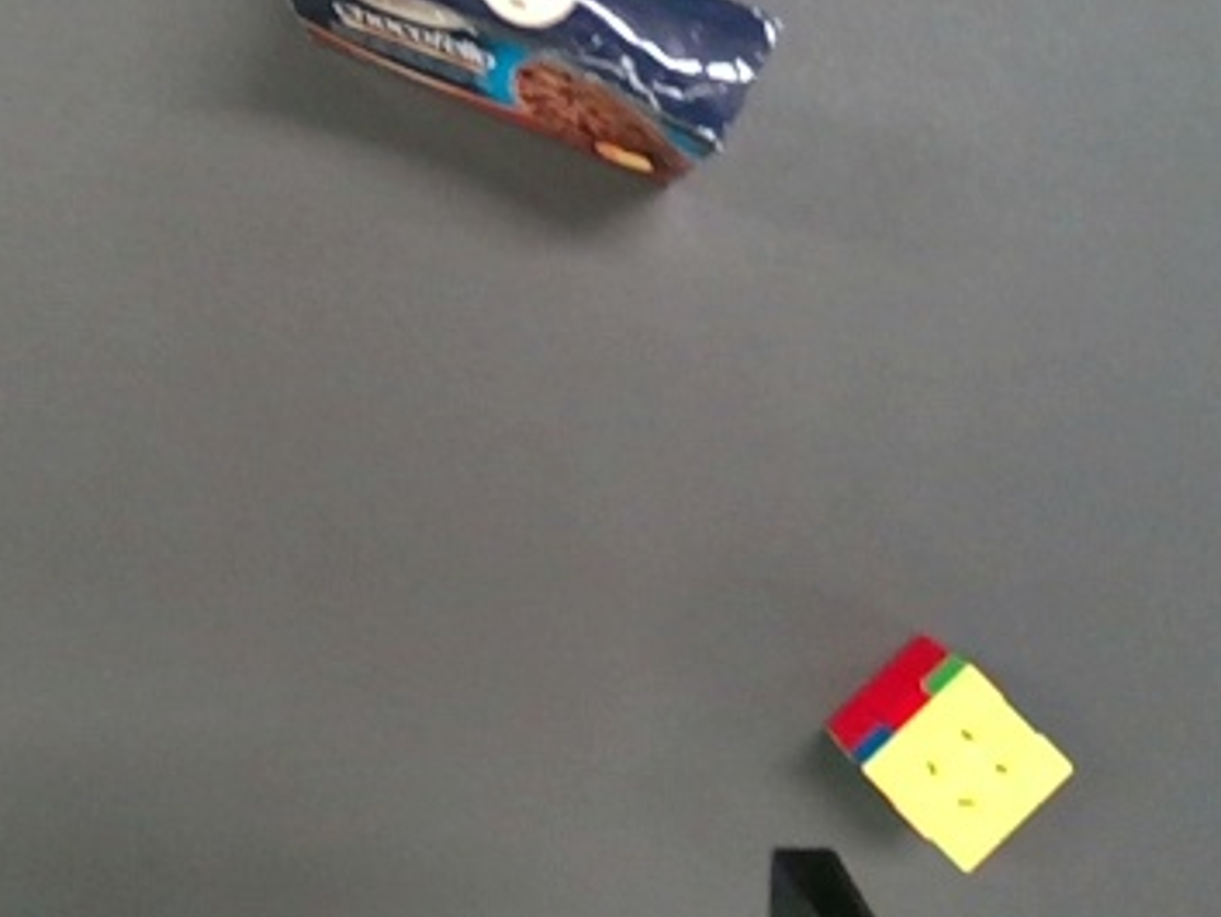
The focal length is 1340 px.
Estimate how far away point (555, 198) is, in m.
0.534
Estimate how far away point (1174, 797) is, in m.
0.547
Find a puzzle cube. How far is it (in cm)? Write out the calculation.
Pixel: (935, 735)
Opposite edges: (893, 803), (1000, 696)
Apparent span = sqrt((1000 - 893)^2 + (803 - 696)^2) = 151 px
True span ≈ 5.6 cm
Distance = focal length * true span / apparent span = 1340 * 5.6 / 151 = 49.7 cm
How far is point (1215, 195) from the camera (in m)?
0.534
